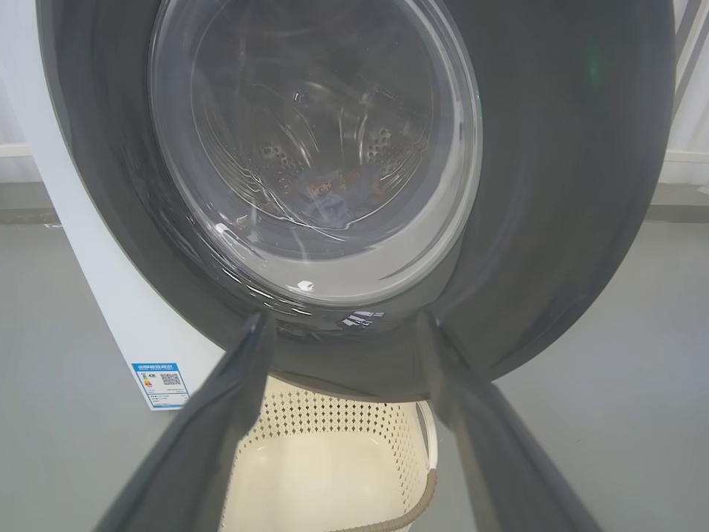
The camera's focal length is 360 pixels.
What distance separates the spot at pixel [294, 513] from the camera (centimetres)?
Close to 47.7 cm.
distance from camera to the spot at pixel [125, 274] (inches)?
I'd say 16.7 in.
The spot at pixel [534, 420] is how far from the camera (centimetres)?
Roughly 57.9 cm from the viewpoint.
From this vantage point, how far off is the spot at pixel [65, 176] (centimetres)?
Approximately 34.8 cm.
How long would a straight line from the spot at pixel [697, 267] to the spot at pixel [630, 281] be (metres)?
Around 0.251 m, point to point.
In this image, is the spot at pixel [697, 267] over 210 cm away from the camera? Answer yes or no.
no
